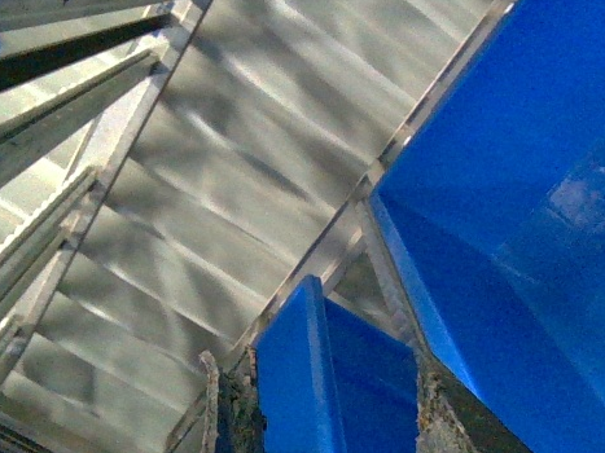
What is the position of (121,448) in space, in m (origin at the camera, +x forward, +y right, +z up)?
(1.156, -0.416, -0.509)

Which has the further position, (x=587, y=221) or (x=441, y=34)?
(x=441, y=34)

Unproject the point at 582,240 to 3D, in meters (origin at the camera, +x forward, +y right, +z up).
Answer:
(0.489, 0.267, -0.013)

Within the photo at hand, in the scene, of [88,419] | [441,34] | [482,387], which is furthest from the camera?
[88,419]

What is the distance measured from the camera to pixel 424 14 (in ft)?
2.844

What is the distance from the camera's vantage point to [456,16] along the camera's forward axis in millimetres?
865

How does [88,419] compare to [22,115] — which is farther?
[88,419]

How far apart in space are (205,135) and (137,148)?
0.126 meters

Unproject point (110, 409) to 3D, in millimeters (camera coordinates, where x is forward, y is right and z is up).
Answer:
(1126, -426, -407)

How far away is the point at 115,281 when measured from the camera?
1.033 m

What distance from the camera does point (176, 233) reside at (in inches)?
39.50

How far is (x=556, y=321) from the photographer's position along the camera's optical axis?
0.476m

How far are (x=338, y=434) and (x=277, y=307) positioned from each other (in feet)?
2.159

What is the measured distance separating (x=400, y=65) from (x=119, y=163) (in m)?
0.522

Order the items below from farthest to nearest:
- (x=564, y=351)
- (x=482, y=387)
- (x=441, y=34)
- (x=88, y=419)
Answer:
1. (x=88, y=419)
2. (x=441, y=34)
3. (x=564, y=351)
4. (x=482, y=387)

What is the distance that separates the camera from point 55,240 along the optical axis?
93.4cm

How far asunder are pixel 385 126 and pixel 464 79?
441 millimetres

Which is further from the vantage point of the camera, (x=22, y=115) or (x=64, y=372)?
(x=64, y=372)

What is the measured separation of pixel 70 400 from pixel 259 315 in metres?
0.474

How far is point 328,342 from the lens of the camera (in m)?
0.476

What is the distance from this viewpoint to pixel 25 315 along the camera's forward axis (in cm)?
101.0

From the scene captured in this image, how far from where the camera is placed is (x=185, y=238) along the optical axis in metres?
1.008

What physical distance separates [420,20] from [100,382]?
0.962 metres
